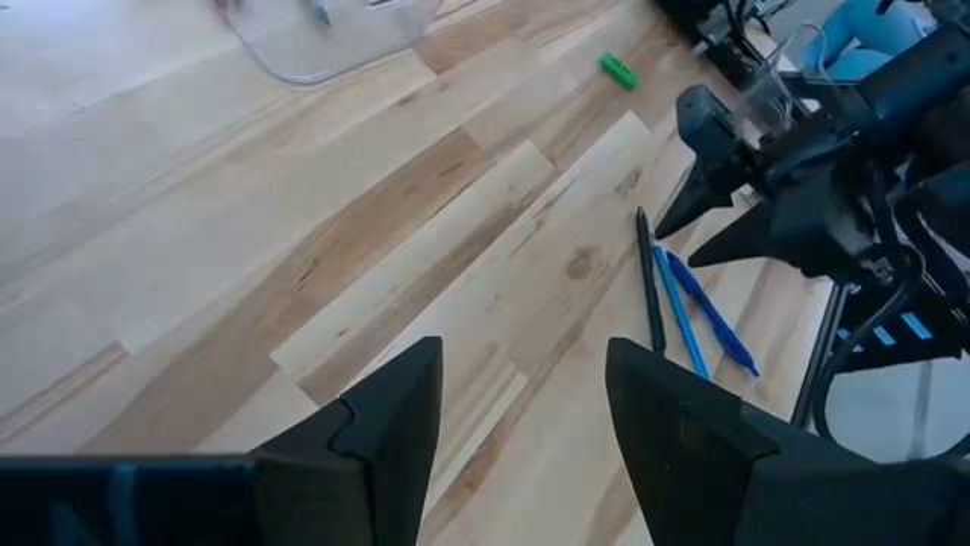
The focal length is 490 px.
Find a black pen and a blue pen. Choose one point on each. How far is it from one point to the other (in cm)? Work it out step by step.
Black pen: pixel (658, 338), depth ≈ 41.5 cm
Blue pen: pixel (725, 334), depth ≈ 44.8 cm
Difference across the image ≈ 7.3 cm
Depth difference = 44.8 − 41.5 = 3.3 cm
Straight-line distance = √(difference across the image² + depth difference²) = √(7.3² + 3.3²) = 8.0 cm
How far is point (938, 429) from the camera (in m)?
2.139
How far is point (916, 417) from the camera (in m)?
2.096
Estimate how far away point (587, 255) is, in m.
0.416
